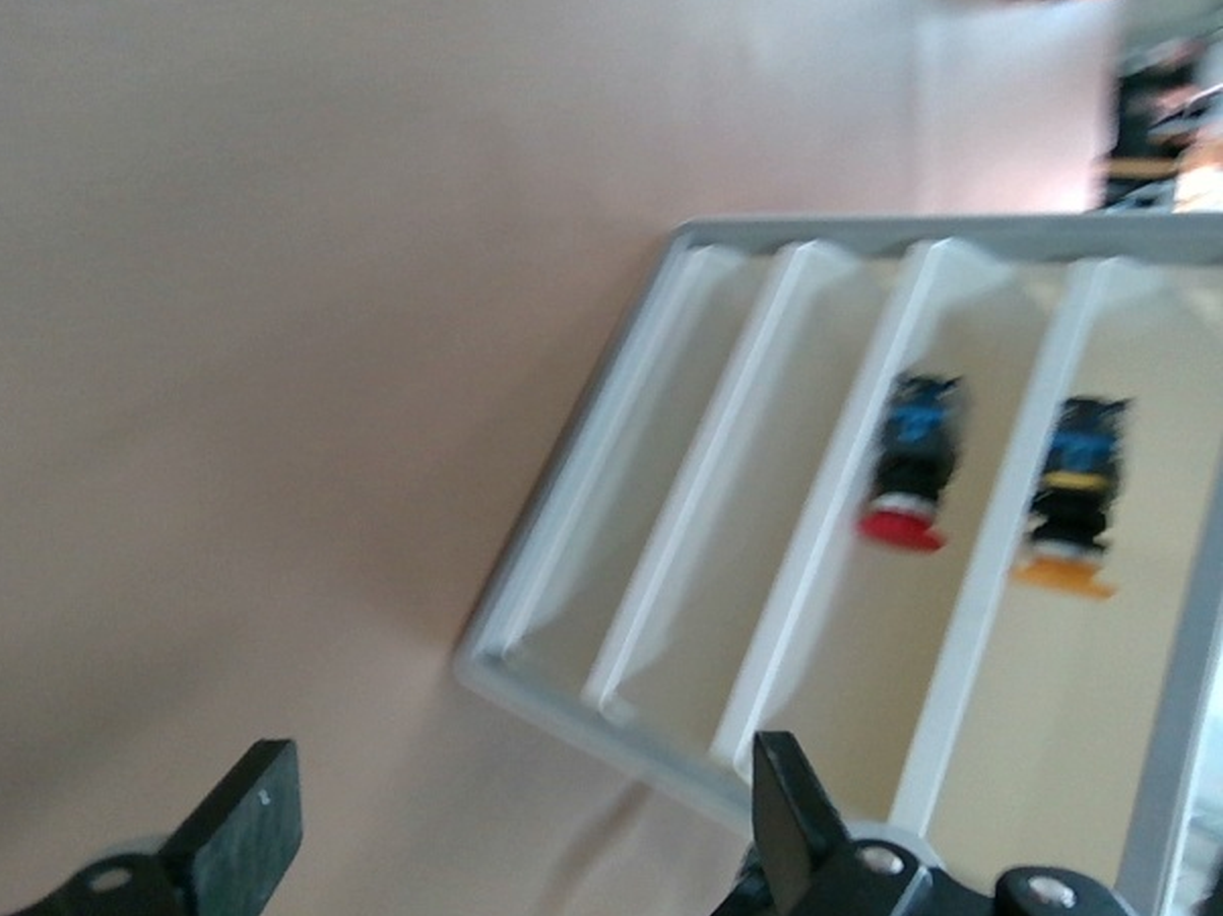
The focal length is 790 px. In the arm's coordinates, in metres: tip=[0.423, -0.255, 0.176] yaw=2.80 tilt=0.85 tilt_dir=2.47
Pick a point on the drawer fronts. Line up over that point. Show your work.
Drawer fronts: pixel (734, 490)
Spot straight below the gripper: (178, 526)
Gap right in the picture ≈ 0.217 m
Gap up in the picture ≈ -0.029 m, after correcting for the viewing angle (in raw pixels, the point is above the landing spot)
Picture right, in the arm's axes = (cos(yaw), sin(yaw)) = (cos(2.80), sin(2.80)) = (-0.942, 0.335)
Picture up, in the arm's axes = (-sin(yaw), cos(yaw)) = (-0.335, -0.942)
Move = gap right × picture right + gap up × picture up = 0.217 × (-0.942, 0.335) + (-0.029) × (-0.335, -0.942) = (-0.195, 0.100) m
Goal = tip + move = (0.423, -0.255) + (-0.195, 0.100) = (0.228, -0.155) m
Length of the move = √((-0.195)² + 0.100²) = 0.219 m
Lined up before moving (within 0.02 m)? 0.219 ≥ 0.02, so no
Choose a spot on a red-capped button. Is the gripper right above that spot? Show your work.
Red-capped button: pixel (909, 470)
Spot straight below the gripper: (178, 526)
Gap right in the picture ≈ 0.248 m
Gap up in the picture ≈ -0.011 m, after correcting for the viewing angle (in raw pixels, the point is above the landing spot)
Picture right, in the arm's axes = (cos(yaw), sin(yaw)) = (cos(2.80), sin(2.80)) = (-0.942, 0.335)
Picture up, in the arm's axes = (-sin(yaw), cos(yaw)) = (-0.335, -0.942)
Move = gap right × picture right + gap up × picture up = 0.248 × (-0.942, 0.335) + (-0.011) × (-0.335, -0.942) = (-0.230, 0.093) m
Goal = tip + move = (0.423, -0.255) + (-0.230, 0.093) = (0.193, -0.162) m
Length of the move = √((-0.230)² + 0.093²) = 0.248 m
Lined up (within 0.02 m)? 0.248 ≥ 0.02, so no
